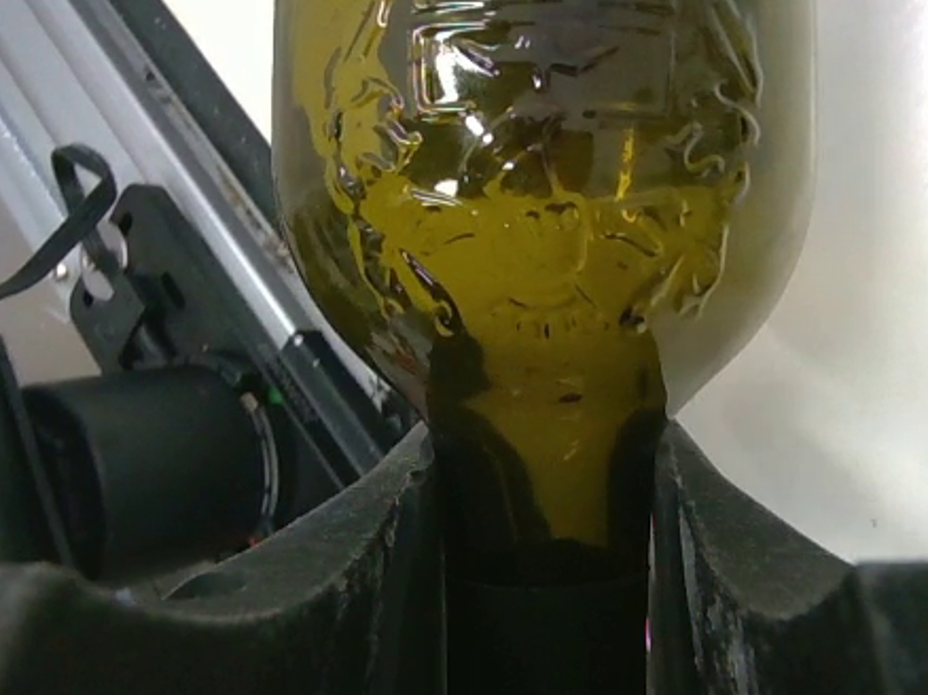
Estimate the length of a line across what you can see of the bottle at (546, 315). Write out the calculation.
Actual size ≈ 5.5 cm
Endpoints: (327, 315), (763, 315)
Apparent size = 763 - 327 = 436 px
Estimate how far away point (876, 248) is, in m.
0.18
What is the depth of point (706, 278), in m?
0.09
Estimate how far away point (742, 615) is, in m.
0.06
